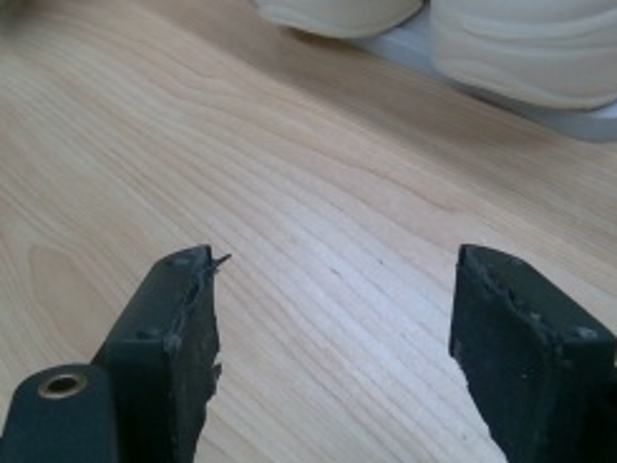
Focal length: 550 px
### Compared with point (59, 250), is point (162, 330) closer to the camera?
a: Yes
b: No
a

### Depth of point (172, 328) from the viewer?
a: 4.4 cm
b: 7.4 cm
b

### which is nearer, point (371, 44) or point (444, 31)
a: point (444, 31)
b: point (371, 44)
a

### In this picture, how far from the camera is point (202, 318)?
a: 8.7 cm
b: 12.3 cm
a

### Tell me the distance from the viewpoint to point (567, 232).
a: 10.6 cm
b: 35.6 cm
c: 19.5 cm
c

